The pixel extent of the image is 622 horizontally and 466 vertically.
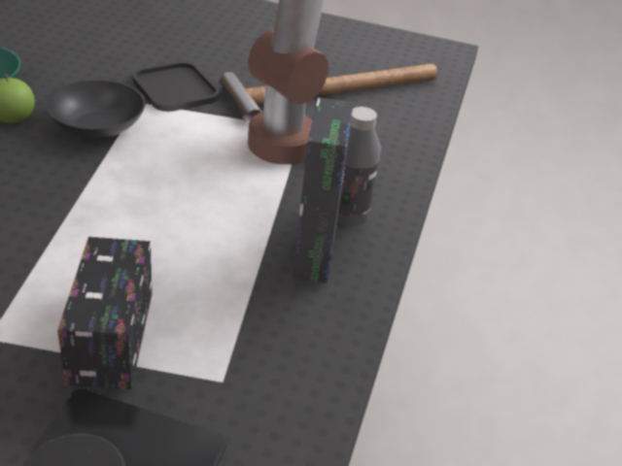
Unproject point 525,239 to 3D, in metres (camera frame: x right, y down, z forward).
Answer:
(0.531, 0.016, 2.083)

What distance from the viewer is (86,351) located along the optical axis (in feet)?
2.51

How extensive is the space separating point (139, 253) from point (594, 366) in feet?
4.03

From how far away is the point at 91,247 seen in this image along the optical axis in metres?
0.84

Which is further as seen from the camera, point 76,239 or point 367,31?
point 367,31

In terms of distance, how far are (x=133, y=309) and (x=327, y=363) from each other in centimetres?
20.3

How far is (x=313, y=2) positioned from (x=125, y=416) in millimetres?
532

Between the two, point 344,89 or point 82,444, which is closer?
point 82,444

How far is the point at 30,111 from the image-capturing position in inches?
44.26

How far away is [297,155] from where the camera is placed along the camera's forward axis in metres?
1.11

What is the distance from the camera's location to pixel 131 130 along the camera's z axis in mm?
1146

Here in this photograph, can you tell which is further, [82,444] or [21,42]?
[21,42]

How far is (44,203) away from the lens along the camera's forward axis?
3.298 feet

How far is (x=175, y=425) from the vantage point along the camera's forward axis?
0.76m

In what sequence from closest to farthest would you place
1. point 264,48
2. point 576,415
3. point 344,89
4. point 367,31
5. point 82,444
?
point 82,444 < point 264,48 < point 344,89 < point 367,31 < point 576,415

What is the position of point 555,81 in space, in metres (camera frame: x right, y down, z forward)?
(0.805, -0.501, 2.768)

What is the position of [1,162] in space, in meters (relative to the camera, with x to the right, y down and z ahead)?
(-0.391, -0.089, 1.061)

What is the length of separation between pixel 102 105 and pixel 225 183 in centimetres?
24.0

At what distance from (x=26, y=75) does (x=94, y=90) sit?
13.5cm

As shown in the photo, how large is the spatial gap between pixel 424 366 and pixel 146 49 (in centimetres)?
84.2

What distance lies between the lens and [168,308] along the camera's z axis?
887 millimetres

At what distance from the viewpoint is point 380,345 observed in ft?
2.87

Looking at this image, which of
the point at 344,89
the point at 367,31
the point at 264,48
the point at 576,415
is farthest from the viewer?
the point at 576,415
